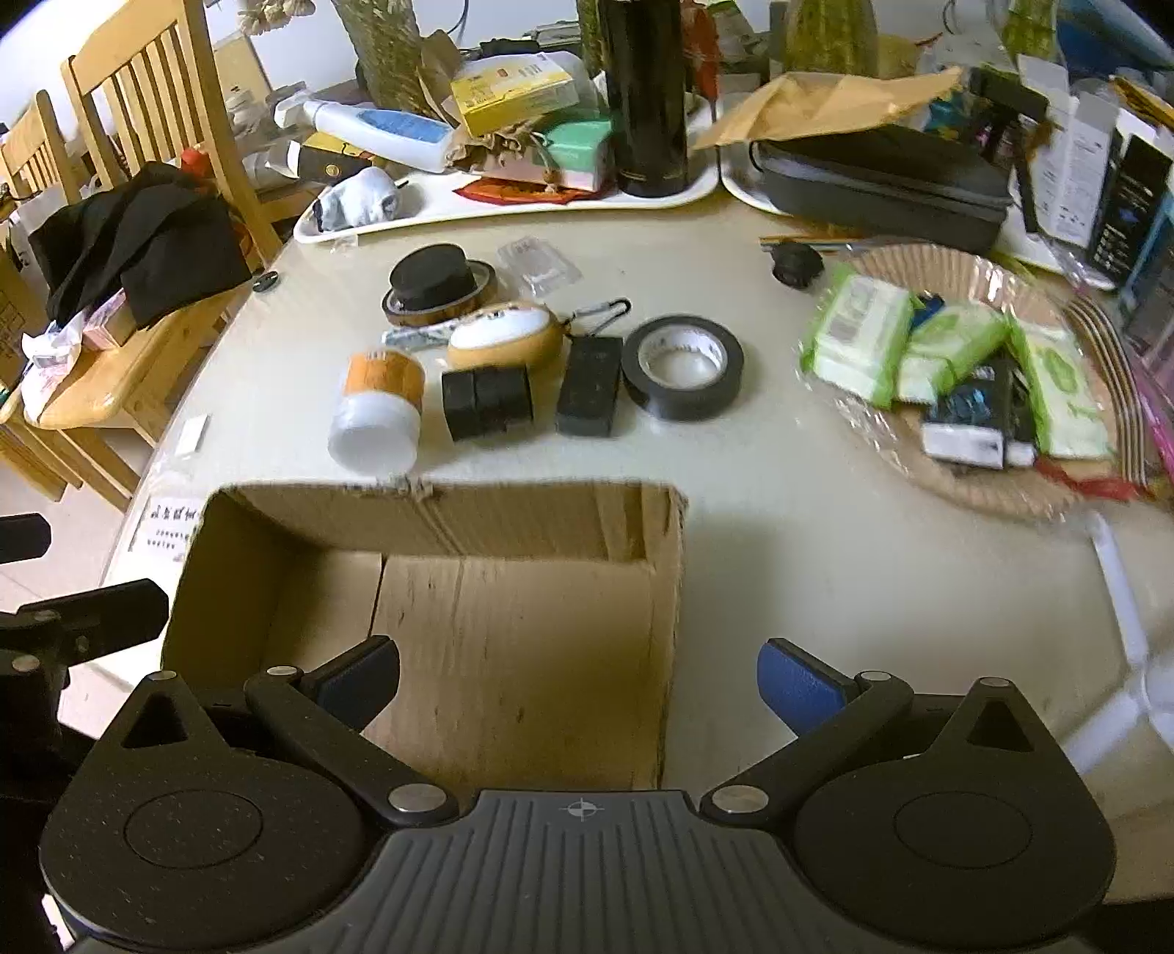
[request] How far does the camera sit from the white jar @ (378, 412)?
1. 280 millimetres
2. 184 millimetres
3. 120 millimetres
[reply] 1. 280 millimetres
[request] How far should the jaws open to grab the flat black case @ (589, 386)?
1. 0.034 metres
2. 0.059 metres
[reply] 1. 0.034 metres
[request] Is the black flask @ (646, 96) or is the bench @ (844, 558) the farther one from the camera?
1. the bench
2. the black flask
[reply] 2. the black flask
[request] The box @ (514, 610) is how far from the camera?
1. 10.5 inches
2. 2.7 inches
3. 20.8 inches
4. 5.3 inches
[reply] 1. 10.5 inches
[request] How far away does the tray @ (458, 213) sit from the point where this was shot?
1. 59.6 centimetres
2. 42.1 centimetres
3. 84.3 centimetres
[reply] 2. 42.1 centimetres
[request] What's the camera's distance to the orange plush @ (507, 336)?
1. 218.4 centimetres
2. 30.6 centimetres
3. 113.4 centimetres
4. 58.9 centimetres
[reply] 2. 30.6 centimetres
